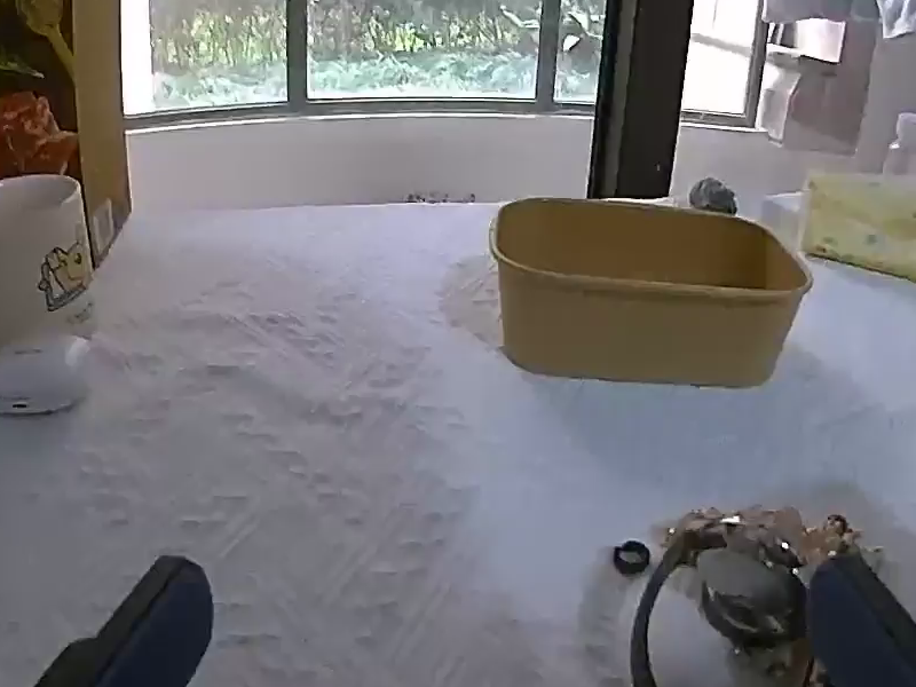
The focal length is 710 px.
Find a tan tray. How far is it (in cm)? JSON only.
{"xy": [615, 291], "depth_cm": 31.1}
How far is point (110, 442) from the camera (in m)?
0.273
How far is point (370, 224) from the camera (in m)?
0.512
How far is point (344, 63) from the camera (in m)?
1.922
